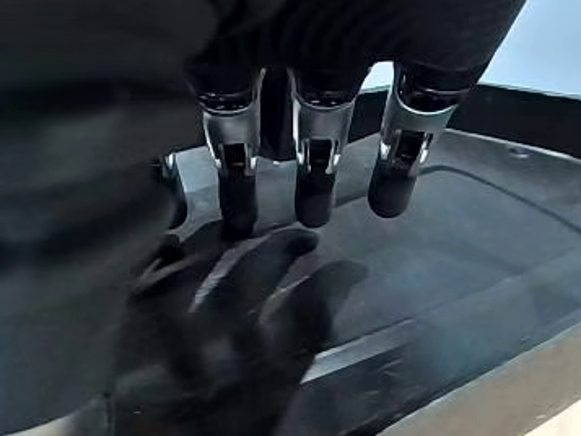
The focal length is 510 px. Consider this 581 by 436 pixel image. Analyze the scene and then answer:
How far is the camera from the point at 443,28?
0.302 ft

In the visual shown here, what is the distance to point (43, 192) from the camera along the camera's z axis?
0.06 meters

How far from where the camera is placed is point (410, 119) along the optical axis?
0.15 meters

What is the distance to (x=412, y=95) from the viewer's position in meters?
0.14

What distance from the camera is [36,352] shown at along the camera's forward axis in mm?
64

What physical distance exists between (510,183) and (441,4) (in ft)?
0.55

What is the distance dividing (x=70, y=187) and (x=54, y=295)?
13 millimetres

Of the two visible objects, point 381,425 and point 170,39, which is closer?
point 170,39

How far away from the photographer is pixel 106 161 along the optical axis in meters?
0.06

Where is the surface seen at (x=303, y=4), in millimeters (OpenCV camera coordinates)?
(2, -31, 85)

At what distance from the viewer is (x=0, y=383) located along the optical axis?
65 mm

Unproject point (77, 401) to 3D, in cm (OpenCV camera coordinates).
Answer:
(-3.1, 2.7, 7.2)

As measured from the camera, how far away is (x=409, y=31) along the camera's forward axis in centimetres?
9.2

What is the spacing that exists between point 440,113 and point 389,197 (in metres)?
0.04

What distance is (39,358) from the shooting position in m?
0.07

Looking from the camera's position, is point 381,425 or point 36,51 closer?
point 36,51

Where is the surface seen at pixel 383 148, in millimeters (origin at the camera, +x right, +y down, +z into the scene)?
(28, -20, 164)

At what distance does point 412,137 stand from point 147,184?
10.4 centimetres

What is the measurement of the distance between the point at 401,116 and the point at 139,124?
0.10 meters

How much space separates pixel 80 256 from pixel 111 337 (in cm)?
1.7
